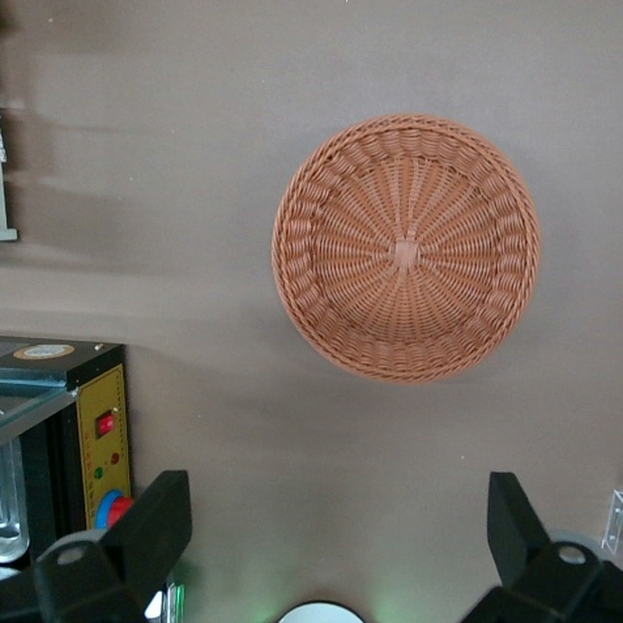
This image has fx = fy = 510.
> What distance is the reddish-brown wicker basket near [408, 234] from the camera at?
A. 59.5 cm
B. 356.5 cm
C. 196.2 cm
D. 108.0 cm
A. 59.5 cm
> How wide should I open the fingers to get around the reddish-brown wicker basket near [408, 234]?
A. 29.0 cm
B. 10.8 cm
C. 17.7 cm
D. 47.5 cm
A. 29.0 cm
